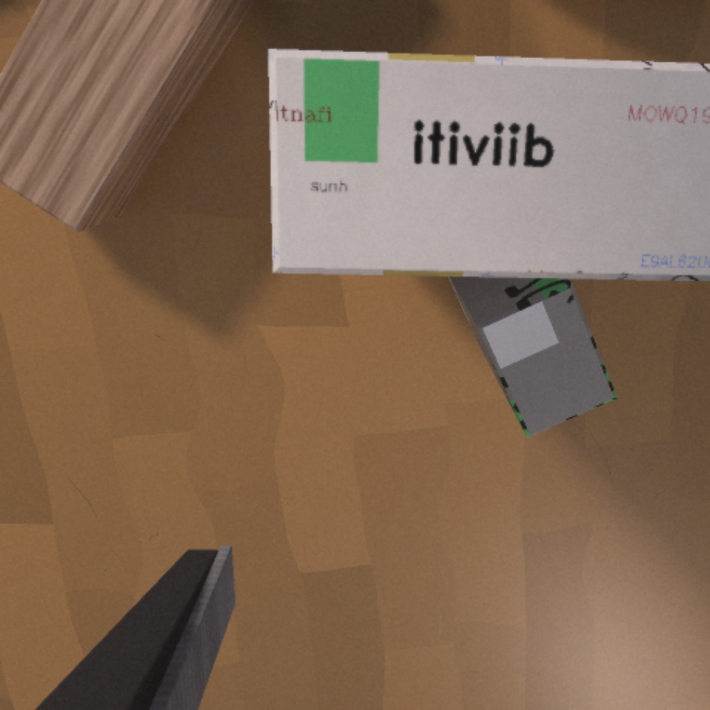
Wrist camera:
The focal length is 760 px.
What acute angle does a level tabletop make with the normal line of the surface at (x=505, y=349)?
Roughly 90°
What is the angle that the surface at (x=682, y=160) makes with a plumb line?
Roughly 90°
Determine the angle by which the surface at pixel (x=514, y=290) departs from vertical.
Roughly 0°
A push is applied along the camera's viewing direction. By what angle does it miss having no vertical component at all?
Roughly 73°
